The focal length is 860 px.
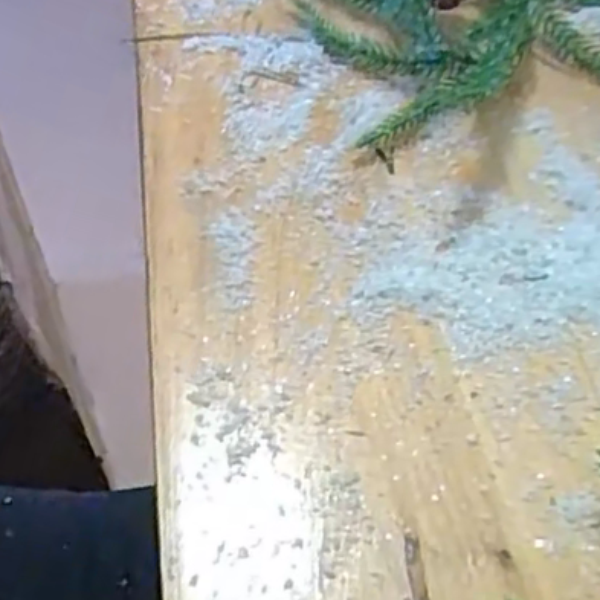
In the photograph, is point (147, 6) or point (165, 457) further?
point (147, 6)

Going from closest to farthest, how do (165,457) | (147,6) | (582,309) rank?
1. (165,457)
2. (582,309)
3. (147,6)

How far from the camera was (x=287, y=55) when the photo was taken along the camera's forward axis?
316 mm

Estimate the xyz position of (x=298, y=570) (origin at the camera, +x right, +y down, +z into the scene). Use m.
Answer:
(0.000, 0.064, 0.205)

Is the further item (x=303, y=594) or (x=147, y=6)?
(x=147, y=6)

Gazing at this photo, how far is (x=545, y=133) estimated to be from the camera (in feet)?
0.95

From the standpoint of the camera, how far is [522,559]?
20.6cm

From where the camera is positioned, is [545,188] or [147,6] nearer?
[545,188]

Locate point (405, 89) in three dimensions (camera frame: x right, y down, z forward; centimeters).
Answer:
(3.8, -7.5, 30.4)

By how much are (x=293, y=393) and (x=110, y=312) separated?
1.23 metres

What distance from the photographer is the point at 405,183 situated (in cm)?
27.7

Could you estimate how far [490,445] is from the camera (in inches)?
8.82

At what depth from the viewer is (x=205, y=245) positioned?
26.5 centimetres

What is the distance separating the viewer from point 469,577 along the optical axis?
20.3 cm

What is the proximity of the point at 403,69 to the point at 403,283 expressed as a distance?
0.306ft

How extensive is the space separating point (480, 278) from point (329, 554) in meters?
0.09

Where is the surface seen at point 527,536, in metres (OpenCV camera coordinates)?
(0.054, 0.057, 0.209)

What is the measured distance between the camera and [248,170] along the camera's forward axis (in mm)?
283

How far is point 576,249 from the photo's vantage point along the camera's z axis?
0.26m

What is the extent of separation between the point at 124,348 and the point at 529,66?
1.21 metres

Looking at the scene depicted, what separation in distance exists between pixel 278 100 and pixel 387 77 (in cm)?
4.0

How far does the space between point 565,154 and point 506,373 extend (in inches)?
3.52

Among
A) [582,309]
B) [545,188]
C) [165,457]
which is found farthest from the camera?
[545,188]
